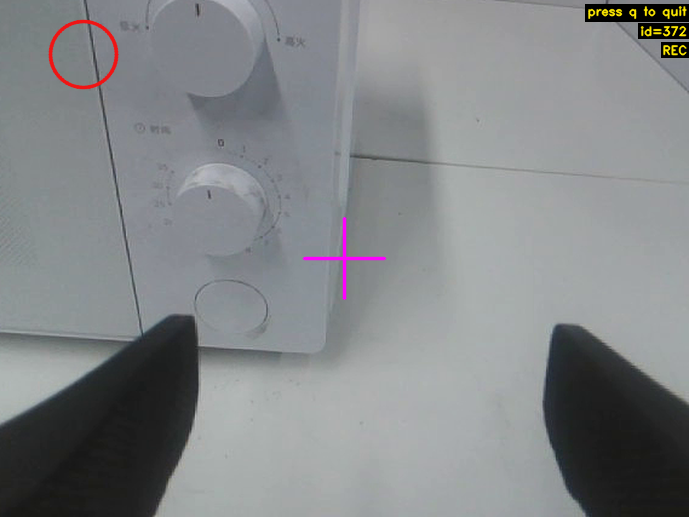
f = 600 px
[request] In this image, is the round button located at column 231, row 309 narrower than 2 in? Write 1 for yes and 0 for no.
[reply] 1
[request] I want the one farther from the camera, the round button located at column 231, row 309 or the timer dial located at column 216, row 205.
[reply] The round button
